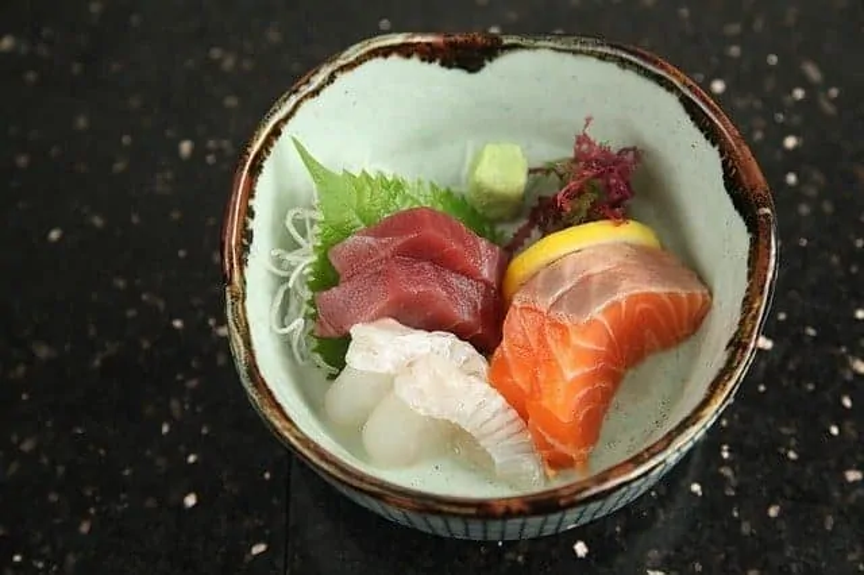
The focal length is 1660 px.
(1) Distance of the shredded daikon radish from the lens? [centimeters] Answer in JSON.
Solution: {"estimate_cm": 45.8}
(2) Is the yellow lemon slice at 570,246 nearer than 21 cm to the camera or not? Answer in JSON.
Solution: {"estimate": false}
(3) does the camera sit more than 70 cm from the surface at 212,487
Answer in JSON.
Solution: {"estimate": false}
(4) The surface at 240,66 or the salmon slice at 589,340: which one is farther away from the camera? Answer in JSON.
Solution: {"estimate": "surface at 240,66"}
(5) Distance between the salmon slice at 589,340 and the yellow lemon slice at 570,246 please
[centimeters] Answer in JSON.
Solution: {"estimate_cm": 3.0}
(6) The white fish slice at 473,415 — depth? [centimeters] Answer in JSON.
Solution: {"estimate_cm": 42.2}
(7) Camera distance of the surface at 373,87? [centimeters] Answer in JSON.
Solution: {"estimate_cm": 47.8}
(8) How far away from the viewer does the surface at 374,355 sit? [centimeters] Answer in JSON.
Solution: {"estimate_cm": 43.1}
